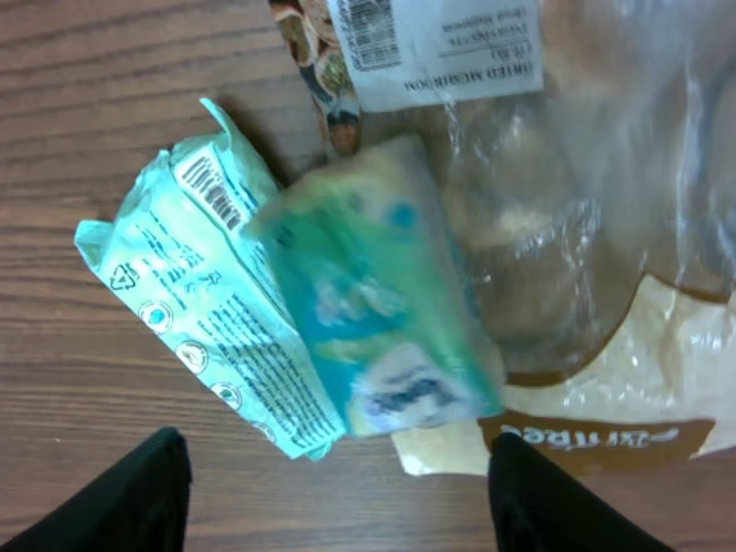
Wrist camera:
The distance between the camera and the point at (192, 195) comes out to 159mm.
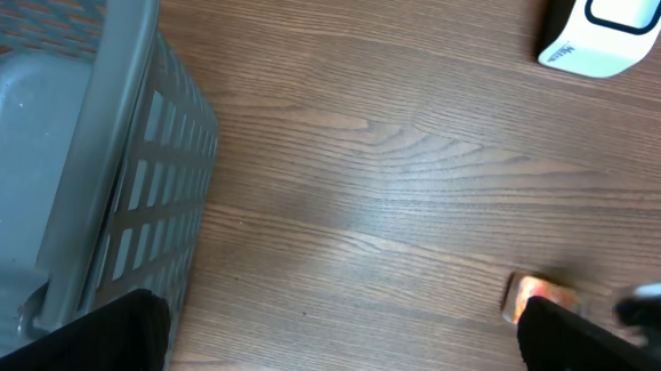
The distance between the camera and the point at (354, 367) comes out to 404mm.
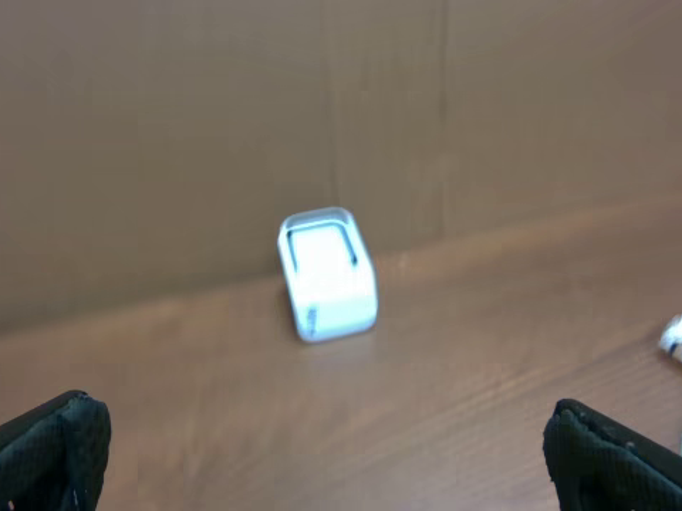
The distance between the camera and the point at (293, 232) comes out to 546mm.
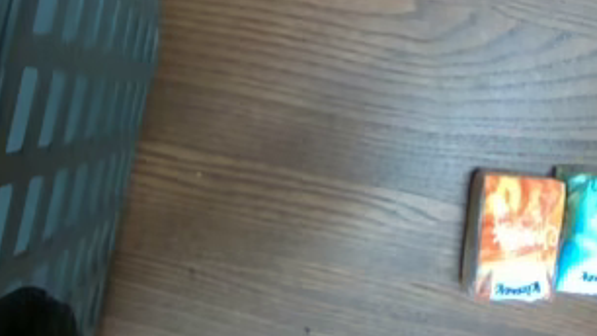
The distance between the camera and the point at (361, 129) comes out to 402mm.
